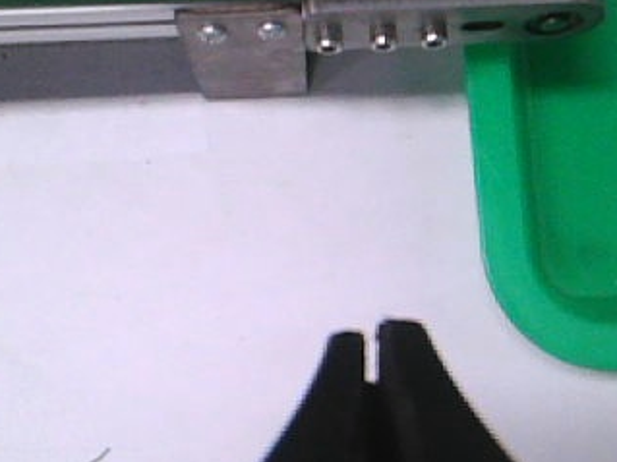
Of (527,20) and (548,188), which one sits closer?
(527,20)

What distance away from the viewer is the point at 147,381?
29.3 cm

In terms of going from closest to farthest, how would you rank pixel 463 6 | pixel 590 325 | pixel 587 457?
pixel 463 6 < pixel 590 325 < pixel 587 457

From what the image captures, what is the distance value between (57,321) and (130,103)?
7.2 cm

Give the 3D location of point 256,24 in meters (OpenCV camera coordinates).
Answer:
(-0.014, -0.055, 0.249)

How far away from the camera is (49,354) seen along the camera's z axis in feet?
0.97

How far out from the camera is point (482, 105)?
10.98 inches

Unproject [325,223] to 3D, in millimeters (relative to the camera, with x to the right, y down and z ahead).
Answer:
(6, -2, 303)

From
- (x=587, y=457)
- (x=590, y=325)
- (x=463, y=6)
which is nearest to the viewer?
(x=463, y=6)

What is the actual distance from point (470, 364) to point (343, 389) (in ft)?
0.67

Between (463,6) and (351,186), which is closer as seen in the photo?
(463,6)

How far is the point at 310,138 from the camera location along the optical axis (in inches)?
12.13

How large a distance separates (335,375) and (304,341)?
19.5 cm

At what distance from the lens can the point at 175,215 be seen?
303 millimetres

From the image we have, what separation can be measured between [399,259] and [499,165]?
0.05 meters

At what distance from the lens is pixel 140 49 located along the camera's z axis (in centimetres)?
28.7

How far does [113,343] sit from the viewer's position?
295 mm

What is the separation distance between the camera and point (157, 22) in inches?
9.70

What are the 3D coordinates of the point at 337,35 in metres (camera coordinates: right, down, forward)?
(0.008, -0.052, 0.250)

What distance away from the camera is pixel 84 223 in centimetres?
30.2

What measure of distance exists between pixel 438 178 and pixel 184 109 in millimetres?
85

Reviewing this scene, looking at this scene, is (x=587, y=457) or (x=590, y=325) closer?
(x=590, y=325)

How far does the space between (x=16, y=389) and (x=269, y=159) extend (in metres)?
0.10
